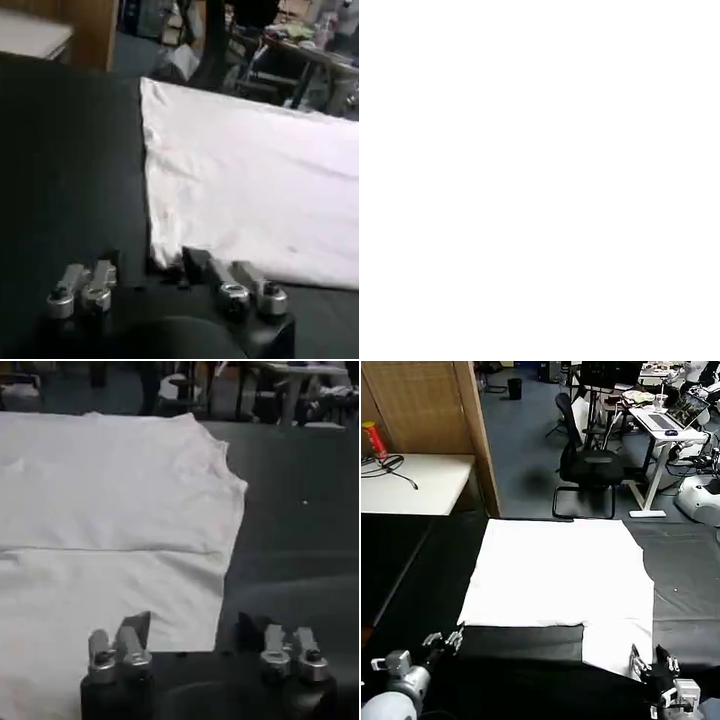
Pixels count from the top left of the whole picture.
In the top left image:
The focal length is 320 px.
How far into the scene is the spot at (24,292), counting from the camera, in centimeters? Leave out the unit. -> 18.6
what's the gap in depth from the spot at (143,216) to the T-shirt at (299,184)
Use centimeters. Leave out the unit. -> 10.4
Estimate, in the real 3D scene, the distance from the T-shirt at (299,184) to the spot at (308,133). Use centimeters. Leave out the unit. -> 17.8
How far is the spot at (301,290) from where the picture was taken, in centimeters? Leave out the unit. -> 24.3
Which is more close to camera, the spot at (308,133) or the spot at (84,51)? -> spot at (308,133)
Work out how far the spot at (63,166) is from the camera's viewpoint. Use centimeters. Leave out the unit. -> 30.3
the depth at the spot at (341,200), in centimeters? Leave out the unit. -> 36.7
